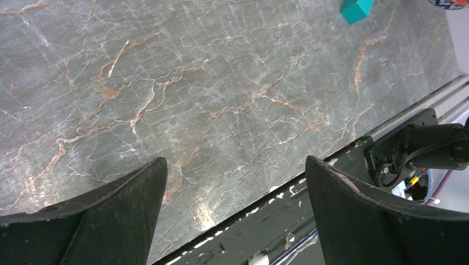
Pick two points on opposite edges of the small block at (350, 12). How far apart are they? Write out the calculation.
Actual size ≈ 3.5 cm
Edge pixels: (340, 12), (369, 12)
Apparent size = 369 - 340 = 29 px
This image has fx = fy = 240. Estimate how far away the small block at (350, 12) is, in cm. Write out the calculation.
Distance = focal length · actual size / apparent size = 240 · 3.5 / 29 = 29.0 cm
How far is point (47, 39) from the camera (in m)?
0.162
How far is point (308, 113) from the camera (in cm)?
27.3
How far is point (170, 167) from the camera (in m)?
0.196
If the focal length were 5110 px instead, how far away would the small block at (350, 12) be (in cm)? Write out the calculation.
Distance = focal length · actual size / apparent size = 5110 · 3.5 / 29 = 616.7 cm
